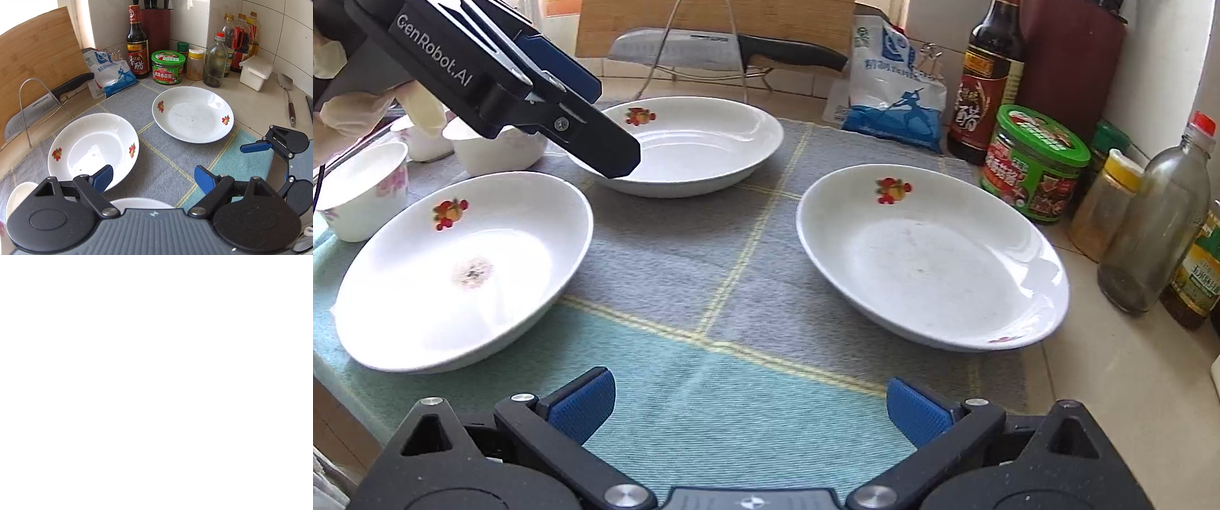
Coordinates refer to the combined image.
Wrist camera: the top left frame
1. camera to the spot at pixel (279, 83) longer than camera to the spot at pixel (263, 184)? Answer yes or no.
Yes
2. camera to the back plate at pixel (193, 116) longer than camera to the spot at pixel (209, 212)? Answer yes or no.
Yes
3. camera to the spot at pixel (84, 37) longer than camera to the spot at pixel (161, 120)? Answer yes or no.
Yes
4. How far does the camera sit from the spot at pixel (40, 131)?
12.8 inches
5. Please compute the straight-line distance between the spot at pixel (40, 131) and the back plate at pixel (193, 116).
15.9 inches
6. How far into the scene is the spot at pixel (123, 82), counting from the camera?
16.4 inches
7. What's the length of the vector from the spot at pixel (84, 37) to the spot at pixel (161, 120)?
16.2 inches
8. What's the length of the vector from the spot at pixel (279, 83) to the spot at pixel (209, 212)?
30.1 inches
